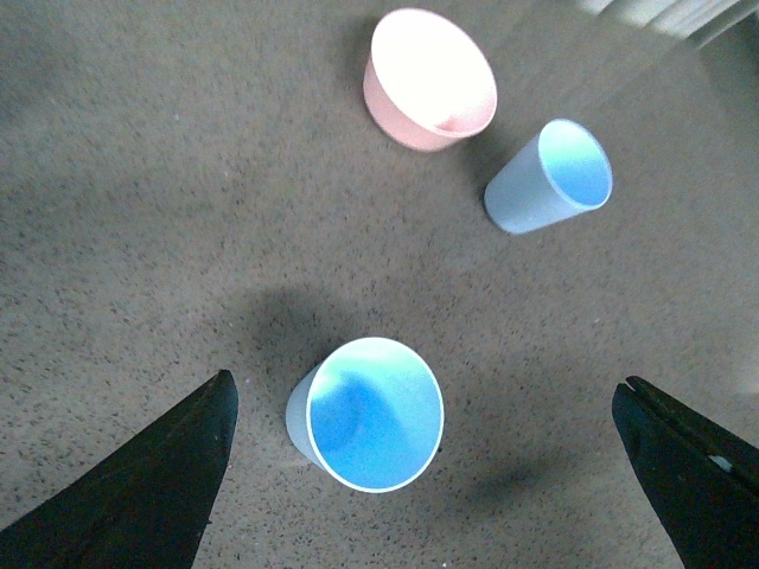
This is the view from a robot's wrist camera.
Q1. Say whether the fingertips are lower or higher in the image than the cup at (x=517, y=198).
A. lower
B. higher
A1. A

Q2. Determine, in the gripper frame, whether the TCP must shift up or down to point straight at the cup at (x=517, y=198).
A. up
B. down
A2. B

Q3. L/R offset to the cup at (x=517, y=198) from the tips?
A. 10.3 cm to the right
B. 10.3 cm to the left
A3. A

